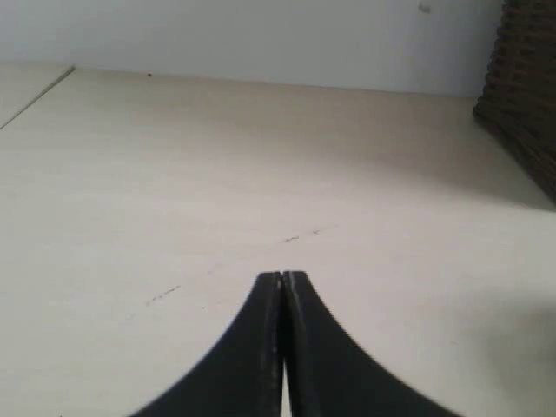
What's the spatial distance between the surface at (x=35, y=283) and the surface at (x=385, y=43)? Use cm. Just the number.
52.2

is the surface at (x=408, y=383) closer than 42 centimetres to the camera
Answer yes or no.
yes

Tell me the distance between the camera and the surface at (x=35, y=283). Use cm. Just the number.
32.8

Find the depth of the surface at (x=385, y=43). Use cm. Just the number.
61.2

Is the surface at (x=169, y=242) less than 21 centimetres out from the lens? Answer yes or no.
no

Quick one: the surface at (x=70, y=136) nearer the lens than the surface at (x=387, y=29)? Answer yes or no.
yes

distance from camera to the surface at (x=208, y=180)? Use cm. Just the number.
44.9

